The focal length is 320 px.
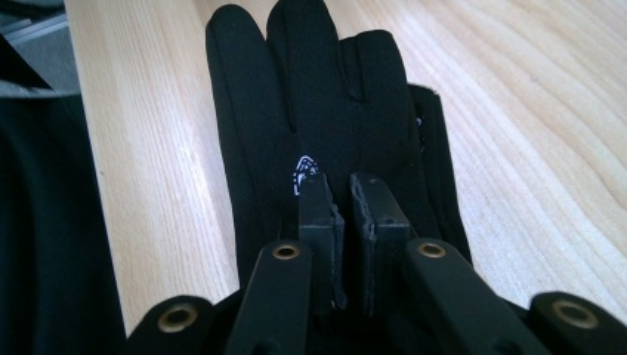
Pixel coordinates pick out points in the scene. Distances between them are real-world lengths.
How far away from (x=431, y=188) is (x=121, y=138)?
0.543 feet

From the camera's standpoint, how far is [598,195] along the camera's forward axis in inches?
5.69

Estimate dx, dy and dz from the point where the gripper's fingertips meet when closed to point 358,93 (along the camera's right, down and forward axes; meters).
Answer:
(0.008, -0.038, 0.007)

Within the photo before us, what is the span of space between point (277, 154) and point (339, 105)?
1.13 inches

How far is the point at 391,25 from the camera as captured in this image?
0.187 m

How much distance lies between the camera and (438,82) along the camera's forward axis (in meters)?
0.172

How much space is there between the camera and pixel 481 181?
152 millimetres

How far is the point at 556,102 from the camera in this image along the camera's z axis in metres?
0.161

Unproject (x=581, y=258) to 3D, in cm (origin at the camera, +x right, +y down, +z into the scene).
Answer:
(11.5, 3.5, 13.7)

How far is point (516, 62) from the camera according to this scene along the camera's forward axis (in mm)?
171

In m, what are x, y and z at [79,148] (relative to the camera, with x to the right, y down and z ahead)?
(-0.165, -0.020, 0.226)

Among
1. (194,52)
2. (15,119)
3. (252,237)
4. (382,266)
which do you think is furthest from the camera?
(15,119)

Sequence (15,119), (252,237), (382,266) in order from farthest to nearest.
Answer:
(15,119)
(252,237)
(382,266)

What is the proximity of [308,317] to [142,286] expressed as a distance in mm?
133

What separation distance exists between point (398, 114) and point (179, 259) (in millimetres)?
120

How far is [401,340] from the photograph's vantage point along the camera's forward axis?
0.085 m

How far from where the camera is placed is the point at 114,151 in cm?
17.8

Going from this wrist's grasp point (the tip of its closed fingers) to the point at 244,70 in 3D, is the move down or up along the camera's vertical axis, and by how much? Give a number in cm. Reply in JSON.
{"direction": "up", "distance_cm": 4.7}

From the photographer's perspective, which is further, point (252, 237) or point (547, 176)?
point (547, 176)

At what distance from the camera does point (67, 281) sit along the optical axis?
0.160 metres

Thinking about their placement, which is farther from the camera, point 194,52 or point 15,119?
point 15,119

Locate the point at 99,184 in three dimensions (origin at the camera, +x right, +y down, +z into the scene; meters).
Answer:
(-0.115, 0.004, 0.172)

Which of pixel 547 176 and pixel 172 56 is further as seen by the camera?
pixel 172 56

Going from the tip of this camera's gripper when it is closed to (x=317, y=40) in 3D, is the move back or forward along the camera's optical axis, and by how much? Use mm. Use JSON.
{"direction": "forward", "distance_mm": 20}

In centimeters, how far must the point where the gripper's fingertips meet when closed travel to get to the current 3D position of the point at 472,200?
7.5

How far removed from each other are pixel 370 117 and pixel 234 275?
94 millimetres
